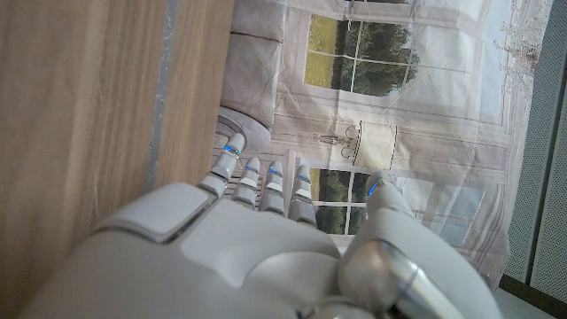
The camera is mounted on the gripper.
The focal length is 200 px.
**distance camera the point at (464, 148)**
20.4 inches.

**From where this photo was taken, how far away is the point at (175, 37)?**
8.0 inches.

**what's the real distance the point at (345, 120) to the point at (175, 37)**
15.7 inches.

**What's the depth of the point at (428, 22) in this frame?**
18.1 inches.

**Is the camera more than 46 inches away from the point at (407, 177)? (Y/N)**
N.

